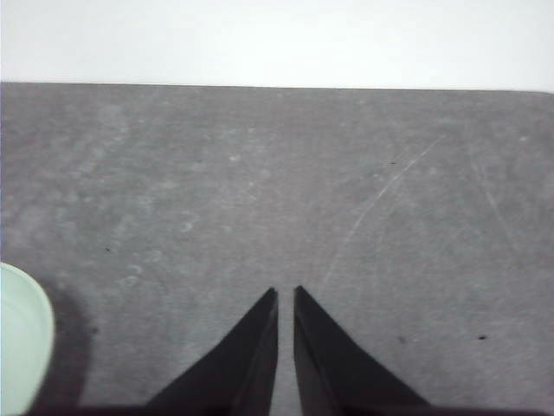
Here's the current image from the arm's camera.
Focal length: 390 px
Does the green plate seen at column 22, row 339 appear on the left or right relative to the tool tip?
left
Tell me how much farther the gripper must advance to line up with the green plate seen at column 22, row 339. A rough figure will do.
approx. 9 cm
